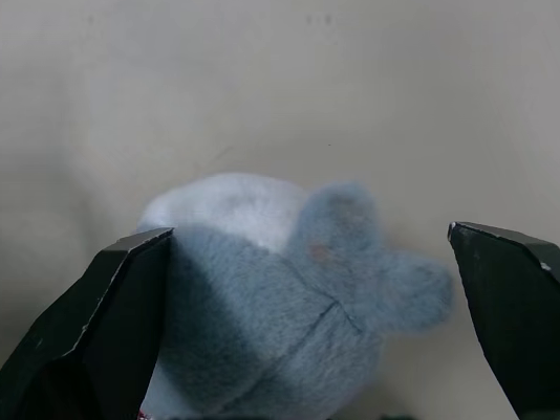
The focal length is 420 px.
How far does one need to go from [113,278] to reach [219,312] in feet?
0.08

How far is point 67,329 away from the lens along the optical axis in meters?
0.06

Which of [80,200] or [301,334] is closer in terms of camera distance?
[301,334]

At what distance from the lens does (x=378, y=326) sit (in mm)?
86

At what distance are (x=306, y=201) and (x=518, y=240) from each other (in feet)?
0.14

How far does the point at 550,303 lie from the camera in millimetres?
70

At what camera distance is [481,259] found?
8.9 centimetres

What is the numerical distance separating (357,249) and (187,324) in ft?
0.13

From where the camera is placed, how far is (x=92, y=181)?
0.15m

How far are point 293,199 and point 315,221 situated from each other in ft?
0.04

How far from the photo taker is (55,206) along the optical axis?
14.3 cm

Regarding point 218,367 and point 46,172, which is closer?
point 218,367

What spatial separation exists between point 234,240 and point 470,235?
5.2 centimetres

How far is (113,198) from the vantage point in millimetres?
145

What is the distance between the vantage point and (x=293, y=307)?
0.276 feet

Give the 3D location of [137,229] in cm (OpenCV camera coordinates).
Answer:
(-4.0, 0.6, 11.6)

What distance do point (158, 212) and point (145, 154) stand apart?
51 millimetres

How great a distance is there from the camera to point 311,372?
0.08m

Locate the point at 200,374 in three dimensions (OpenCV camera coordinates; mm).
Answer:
(-16, 34, 86)

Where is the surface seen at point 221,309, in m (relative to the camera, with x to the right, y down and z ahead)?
(-0.012, 0.021, 0.086)
